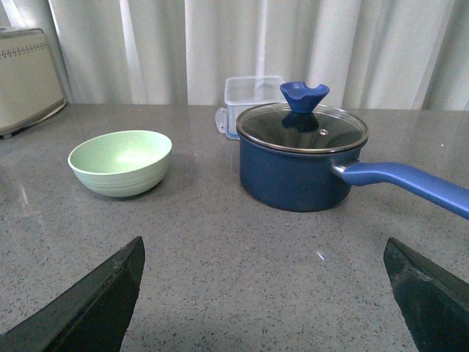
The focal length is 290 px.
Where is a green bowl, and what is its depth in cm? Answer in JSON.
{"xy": [121, 162], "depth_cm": 44.4}
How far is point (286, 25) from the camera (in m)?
0.631
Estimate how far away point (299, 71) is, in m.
0.698
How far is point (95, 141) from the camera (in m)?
0.422
